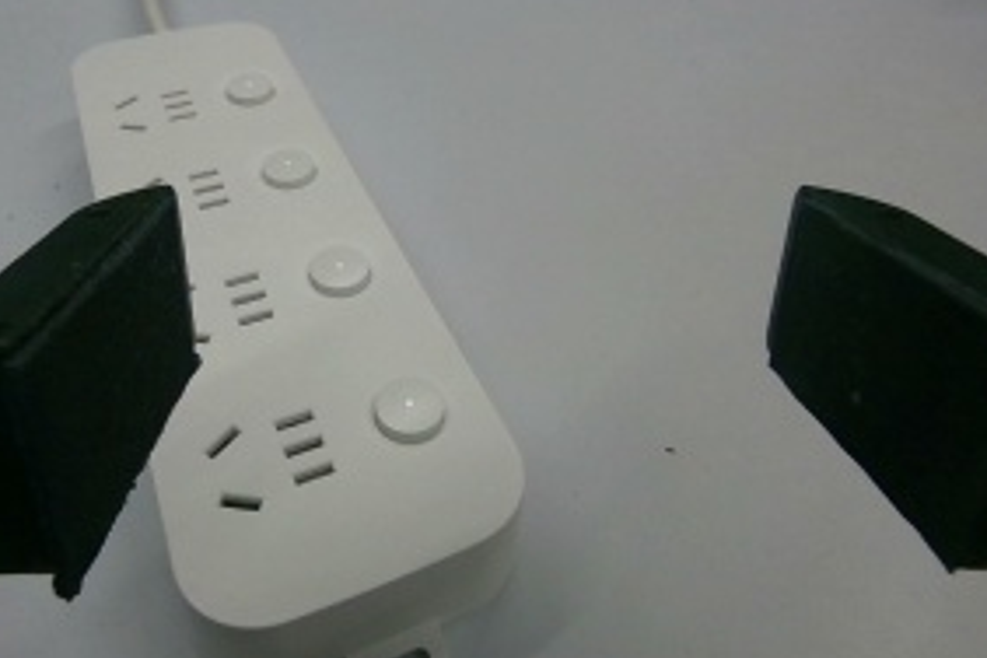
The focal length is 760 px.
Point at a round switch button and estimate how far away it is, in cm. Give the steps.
Location: (407, 404)
Edges: (385, 387), (432, 434)
Apparent span = √((432 - 385)² + (434 - 387)²) = 66 px
Physical span ≈ 1.4 cm
Depth = focal length × physical span / apparent span = 760 × 1.4 / 66 = 16.1 cm
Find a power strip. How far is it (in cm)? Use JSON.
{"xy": [341, 463], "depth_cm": 14.6}
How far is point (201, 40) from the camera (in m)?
0.26
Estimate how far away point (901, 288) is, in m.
0.08
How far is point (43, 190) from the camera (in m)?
0.25
